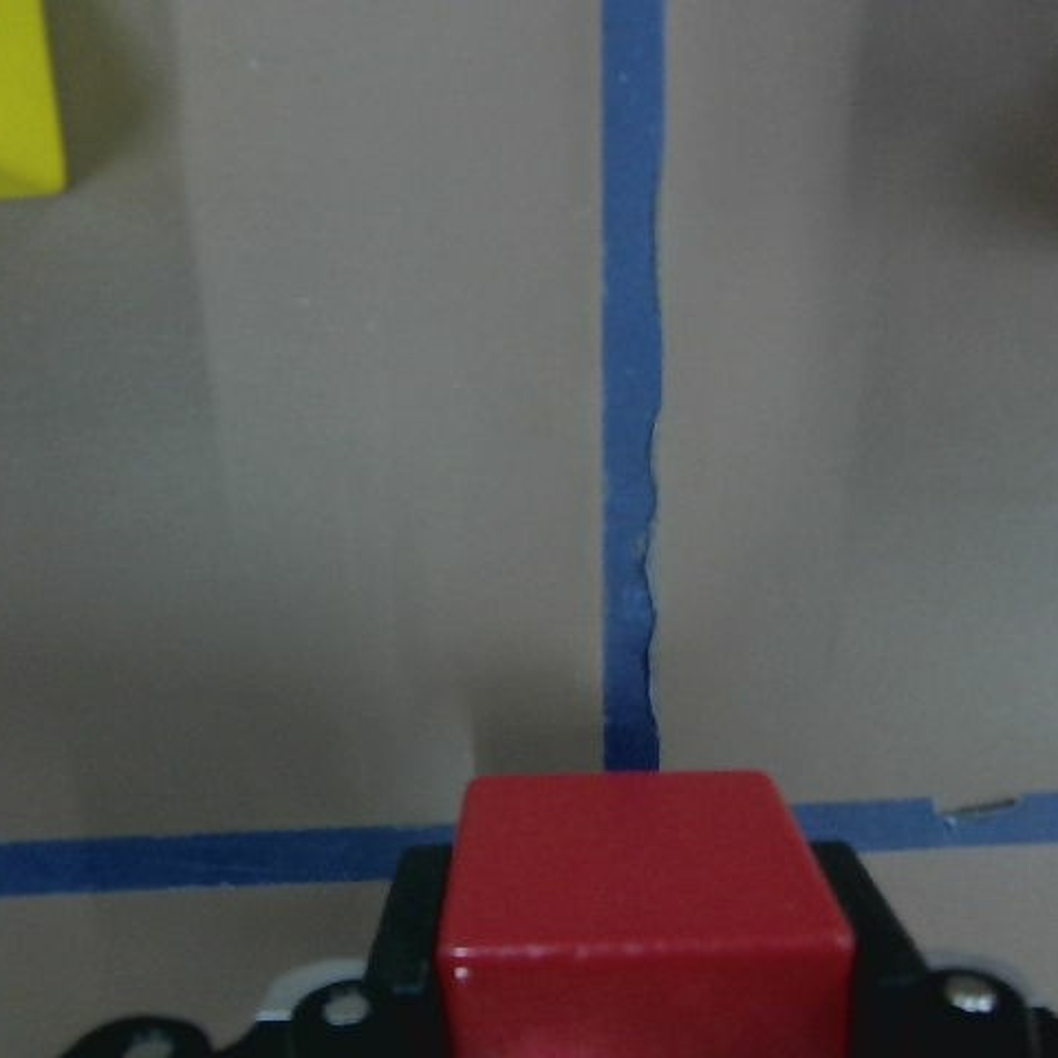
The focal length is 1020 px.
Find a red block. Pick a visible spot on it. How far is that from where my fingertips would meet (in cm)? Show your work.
Where the fingertips would meet: at (622, 898), depth ≈ 16.0 cm
Red block: at (638, 915), depth ≈ 12.7 cm
Forward = object depth - fingertip depth = 12.7 - 16.0 = -3.3 cm
Right of the fingertips ≈ -0.1 cm
Down from the fingertips ≈ -1.0 cm
Total distance = √(forward² + right² + down²) = √((-3.3)² + (-0.1)² + (-1.0)²) = 3.4 cm
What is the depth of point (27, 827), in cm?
17.4
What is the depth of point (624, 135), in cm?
16.2
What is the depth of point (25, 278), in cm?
15.9
